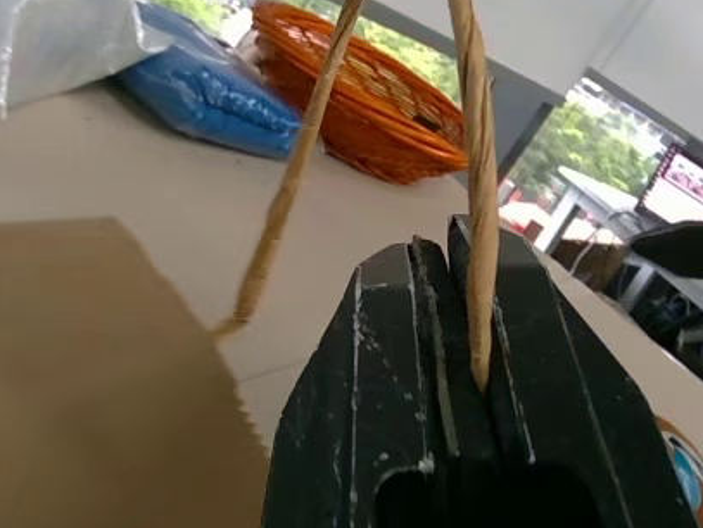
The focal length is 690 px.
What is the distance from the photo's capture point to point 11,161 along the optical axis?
344 mm

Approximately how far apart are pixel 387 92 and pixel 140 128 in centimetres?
35.9

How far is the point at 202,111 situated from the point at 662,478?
0.432 metres

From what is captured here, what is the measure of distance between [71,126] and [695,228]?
34.6 cm

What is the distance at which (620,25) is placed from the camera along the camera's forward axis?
4.064ft

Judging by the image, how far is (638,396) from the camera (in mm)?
62

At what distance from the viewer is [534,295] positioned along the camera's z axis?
0.070 metres

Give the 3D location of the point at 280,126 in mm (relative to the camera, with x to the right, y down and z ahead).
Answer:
(-53, -104, 510)

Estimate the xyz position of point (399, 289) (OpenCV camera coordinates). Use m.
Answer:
(0.005, 0.003, 0.072)

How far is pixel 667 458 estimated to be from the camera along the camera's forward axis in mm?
59

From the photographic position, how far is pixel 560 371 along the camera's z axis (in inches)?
2.45

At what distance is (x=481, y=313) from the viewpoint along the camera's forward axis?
66mm

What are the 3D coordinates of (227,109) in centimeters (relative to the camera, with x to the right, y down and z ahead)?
(-8.6, -10.8, 47.1)

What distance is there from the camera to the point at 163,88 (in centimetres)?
44.0

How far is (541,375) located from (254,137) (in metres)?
0.459

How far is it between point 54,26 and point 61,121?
0.058 metres

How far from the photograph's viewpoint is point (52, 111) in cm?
41.3

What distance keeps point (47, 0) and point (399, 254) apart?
353mm
